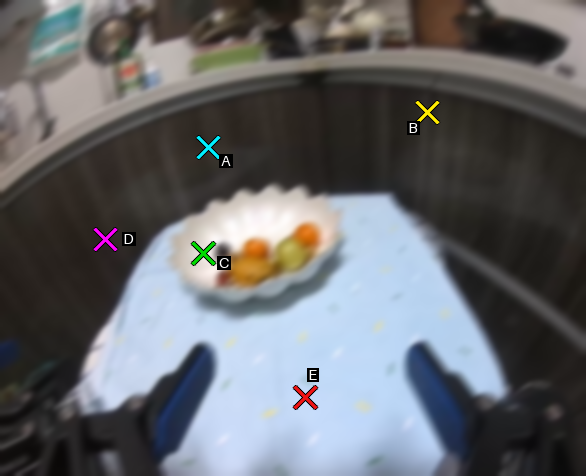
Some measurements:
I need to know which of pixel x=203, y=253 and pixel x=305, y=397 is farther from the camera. pixel x=203, y=253
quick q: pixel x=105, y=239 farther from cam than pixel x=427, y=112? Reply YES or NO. YES
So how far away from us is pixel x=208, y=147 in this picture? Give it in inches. 25.0 inches
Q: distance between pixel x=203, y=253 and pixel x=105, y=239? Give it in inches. 13.4 inches
